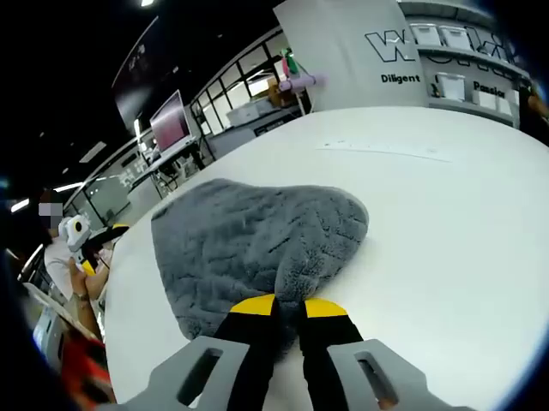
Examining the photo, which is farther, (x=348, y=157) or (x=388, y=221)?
(x=348, y=157)

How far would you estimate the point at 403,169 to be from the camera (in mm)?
218

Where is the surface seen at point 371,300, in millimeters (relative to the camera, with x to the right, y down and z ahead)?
(62, 62, 108)

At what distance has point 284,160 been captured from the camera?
15.43 inches

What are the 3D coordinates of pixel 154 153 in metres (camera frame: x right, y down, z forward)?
(-3.070, -1.424, 3.299)

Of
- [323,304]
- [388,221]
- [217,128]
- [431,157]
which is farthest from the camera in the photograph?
[217,128]

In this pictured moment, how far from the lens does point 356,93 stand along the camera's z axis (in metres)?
1.96

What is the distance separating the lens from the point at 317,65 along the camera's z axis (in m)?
1.89

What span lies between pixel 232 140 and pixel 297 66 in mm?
1385

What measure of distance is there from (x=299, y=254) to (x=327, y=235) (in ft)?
0.08

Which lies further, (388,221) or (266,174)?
(266,174)

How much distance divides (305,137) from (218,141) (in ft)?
8.31

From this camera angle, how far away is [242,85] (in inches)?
145.36

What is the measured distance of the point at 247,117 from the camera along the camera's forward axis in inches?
80.12

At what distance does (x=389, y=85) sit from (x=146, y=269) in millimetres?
2713

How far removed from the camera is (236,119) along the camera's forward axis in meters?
2.16

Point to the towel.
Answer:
[257,249]

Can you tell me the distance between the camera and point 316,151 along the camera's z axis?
0.37 m
